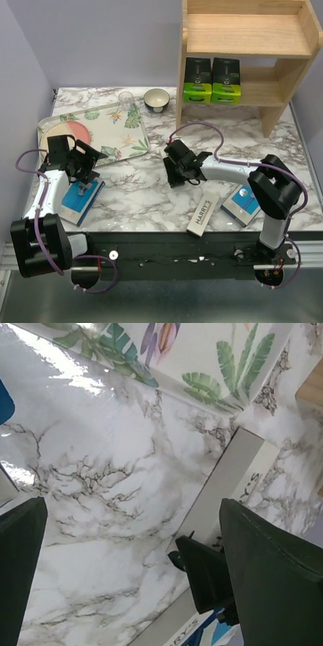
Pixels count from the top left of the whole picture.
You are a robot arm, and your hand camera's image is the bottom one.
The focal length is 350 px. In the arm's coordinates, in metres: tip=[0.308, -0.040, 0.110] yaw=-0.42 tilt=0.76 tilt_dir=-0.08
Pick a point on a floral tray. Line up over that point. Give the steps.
Floral tray: pixel (216, 342)
Going straight down, the gripper lands at: (28, 423)
Offset right in the image: about 0.157 m
Offset up in the image: about 0.016 m
Image right, in the arm's axes = (cos(yaw), sin(yaw)) = (cos(-0.42), sin(-0.42)) = (0.913, -0.408)
Image up, in the arm's axes = (-sin(yaw), cos(yaw)) = (0.408, 0.913)
Move = offset right * image right + offset up * image up = 0.157 * (0.913, -0.408) + 0.016 * (0.408, 0.913) = (0.150, -0.049) m
Goal = tip + move = (0.308, -0.040) + (0.150, -0.049) = (0.458, -0.089) m
Length of the move = sqrt(0.150^2 + (-0.049)^2) = 0.158 m
Lined up to begin with (within 0.02 m)? 0.158 >= 0.02, so no
